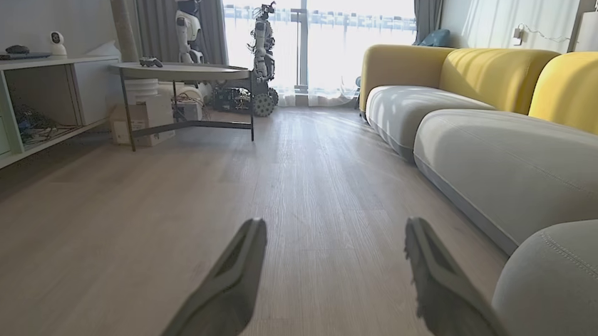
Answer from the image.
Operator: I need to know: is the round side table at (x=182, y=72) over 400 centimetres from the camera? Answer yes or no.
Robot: no
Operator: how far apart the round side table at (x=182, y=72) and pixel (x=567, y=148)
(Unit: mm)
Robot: roughly 1834 millimetres
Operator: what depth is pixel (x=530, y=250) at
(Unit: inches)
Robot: That's 21.5 inches.
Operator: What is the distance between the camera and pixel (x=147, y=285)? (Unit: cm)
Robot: 95.6 centimetres or so.
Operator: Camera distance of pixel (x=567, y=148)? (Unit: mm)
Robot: Around 940 millimetres.
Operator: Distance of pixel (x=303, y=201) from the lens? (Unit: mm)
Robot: Somewhere near 1459 millimetres.
